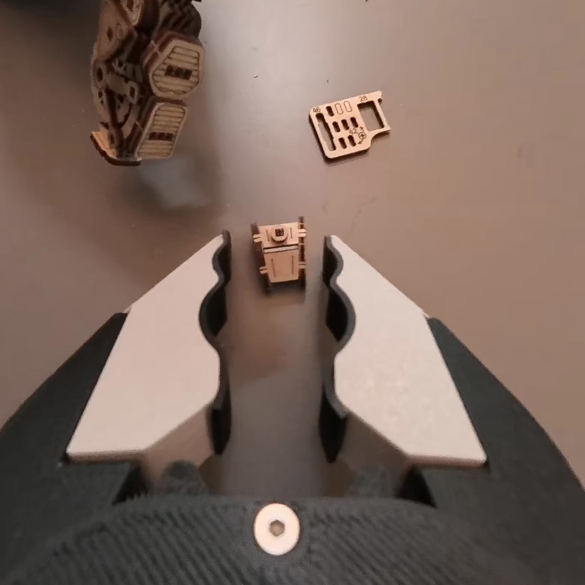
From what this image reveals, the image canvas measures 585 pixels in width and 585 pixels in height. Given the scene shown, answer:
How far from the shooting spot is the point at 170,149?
0.132 meters

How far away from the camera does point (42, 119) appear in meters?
0.169

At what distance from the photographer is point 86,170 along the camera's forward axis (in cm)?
16.5

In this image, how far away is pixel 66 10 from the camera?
0.181 m

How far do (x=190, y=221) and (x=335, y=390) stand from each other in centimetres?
11.6

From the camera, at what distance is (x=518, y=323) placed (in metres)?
0.163

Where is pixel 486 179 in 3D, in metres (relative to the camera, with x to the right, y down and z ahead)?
(0.091, -0.054, 0.176)

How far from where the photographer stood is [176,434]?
0.067m

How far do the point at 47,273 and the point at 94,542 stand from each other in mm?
138

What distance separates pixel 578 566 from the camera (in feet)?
0.177

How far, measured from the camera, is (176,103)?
0.118m

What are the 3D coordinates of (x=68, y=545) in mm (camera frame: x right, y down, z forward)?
(-29, 32, 49)

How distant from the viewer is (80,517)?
5.5 cm

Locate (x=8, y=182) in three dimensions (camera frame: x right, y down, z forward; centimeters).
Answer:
(-12.9, -5.1, 16.1)
